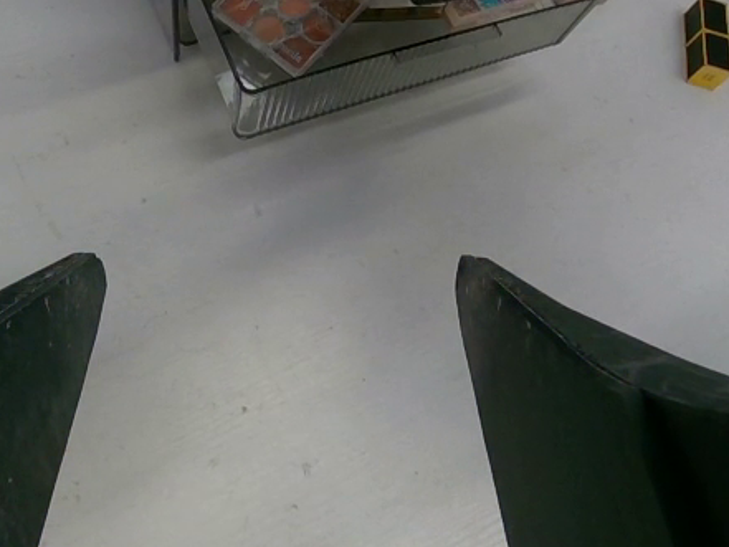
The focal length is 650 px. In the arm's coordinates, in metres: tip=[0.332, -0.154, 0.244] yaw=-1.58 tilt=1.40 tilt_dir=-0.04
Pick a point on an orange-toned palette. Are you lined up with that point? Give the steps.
Orange-toned palette: at (288, 2)
Where the gripper would land, going straight down: (226, 434)
Gap right in the image: about 0.019 m
Gap up in the image: about 0.229 m
Image right, in the arm's axes = (cos(yaw), sin(yaw)) = (cos(-1.58), sin(-1.58)) = (-0.009, -1.000)
Image up, in the arm's axes = (-sin(yaw), cos(yaw)) = (1.000, -0.009)
Move = gap right * image right + gap up * image up = 0.019 * (-0.009, -1.000) + 0.229 * (1.000, -0.009) = (0.229, -0.021) m
Goal = tip + move = (0.332, -0.154) + (0.229, -0.021) = (0.561, -0.175) m
Length of the move = sqrt(0.229^2 + (-0.021)^2) = 0.230 m
Lined up (within 0.02 m)? 0.230 >= 0.02, so no
